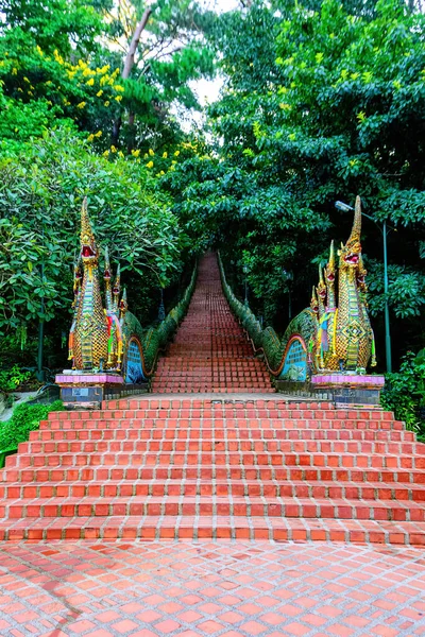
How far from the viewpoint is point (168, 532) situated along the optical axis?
3592 millimetres

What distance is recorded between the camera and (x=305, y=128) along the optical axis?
9109 mm

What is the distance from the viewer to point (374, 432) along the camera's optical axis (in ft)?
16.7

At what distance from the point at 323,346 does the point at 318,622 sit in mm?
4299

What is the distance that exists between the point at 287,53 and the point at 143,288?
22.1 feet

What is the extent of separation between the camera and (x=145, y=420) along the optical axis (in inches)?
209

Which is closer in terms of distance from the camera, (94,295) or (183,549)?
(183,549)

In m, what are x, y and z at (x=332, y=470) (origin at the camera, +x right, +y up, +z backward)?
(1.21, -1.54, -4.45)

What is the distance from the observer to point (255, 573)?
2912 mm

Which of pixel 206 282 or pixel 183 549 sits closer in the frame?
pixel 183 549

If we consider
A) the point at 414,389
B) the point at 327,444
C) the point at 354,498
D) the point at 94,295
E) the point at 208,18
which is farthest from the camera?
the point at 208,18

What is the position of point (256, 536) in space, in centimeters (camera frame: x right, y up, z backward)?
(36, -177, -357)

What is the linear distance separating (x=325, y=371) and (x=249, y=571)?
3631 millimetres

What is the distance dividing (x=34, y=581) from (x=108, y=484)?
4.54 feet

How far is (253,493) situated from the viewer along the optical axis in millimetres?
4176

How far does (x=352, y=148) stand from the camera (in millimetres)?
8602

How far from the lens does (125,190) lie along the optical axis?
8086 millimetres

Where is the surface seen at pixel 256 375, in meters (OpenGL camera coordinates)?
(0.96, -1.24, -9.59)

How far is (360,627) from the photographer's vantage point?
7.50 ft

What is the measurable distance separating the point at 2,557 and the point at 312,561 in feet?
7.45

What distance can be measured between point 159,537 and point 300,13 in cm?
1047

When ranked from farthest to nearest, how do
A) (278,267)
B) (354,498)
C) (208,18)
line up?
(208,18), (278,267), (354,498)

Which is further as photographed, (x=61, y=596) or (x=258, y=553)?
(x=258, y=553)
